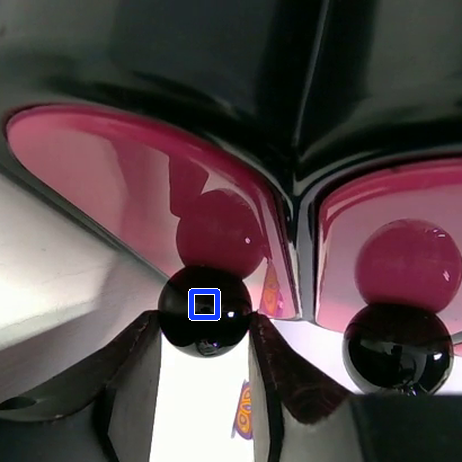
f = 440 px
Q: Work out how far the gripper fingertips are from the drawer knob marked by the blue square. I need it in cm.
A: 1.9 centimetres
